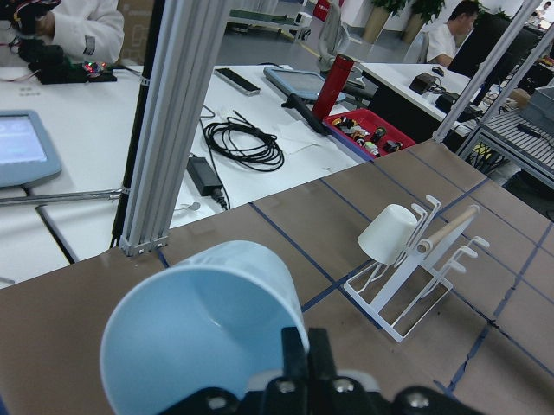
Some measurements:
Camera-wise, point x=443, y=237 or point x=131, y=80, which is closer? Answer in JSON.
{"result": "point x=443, y=237"}
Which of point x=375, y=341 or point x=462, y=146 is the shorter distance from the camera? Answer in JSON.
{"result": "point x=375, y=341"}
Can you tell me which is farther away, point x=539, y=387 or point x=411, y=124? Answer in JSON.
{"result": "point x=411, y=124"}
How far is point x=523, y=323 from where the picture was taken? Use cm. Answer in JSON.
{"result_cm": 82.7}
